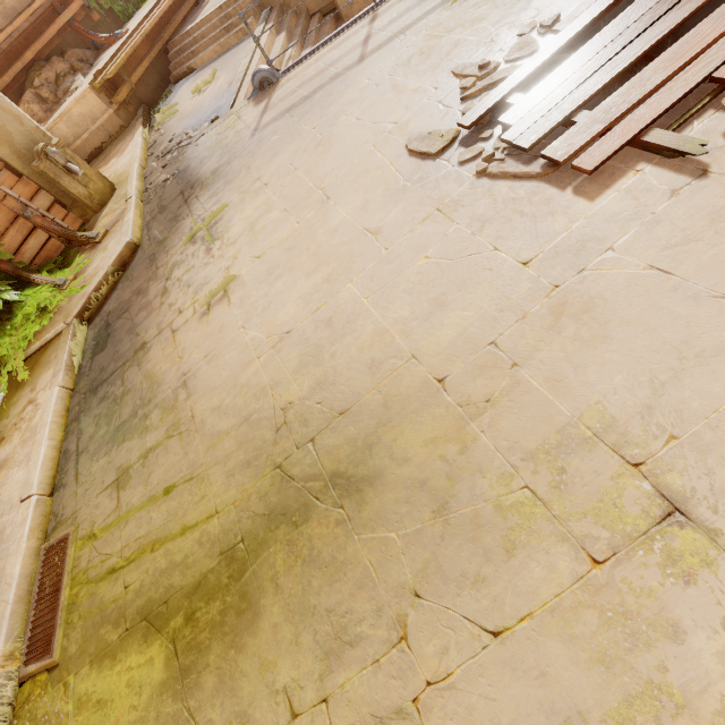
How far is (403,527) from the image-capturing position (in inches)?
87.6

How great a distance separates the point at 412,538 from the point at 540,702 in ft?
2.88

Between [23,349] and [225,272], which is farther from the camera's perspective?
[23,349]

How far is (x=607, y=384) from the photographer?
208 cm

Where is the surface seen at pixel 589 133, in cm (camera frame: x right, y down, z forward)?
(175, -177, 279)

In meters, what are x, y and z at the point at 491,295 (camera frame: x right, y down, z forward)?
(0.95, -0.50, 2.68)

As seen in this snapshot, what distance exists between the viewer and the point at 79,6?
34.3 feet

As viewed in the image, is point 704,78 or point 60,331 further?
point 60,331

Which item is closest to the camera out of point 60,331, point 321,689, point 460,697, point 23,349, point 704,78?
point 460,697

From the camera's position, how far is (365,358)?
9.62 feet

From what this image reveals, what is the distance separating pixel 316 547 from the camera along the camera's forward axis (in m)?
2.41

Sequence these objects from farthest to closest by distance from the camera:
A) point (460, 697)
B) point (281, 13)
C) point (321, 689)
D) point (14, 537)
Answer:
point (281, 13)
point (14, 537)
point (321, 689)
point (460, 697)

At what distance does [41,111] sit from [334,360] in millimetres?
12431

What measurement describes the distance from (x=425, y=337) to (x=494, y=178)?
1631 mm

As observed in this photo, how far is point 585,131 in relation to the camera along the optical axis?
2.82m

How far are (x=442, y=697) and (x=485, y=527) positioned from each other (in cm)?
82

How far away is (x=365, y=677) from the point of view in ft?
6.45

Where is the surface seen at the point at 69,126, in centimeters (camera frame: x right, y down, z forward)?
(-736, -594, 912)

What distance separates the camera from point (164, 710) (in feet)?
7.79

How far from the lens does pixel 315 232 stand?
158 inches

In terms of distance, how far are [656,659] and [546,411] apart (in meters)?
1.16

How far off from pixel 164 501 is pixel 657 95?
5.09 meters

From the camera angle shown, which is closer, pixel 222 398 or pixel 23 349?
pixel 222 398
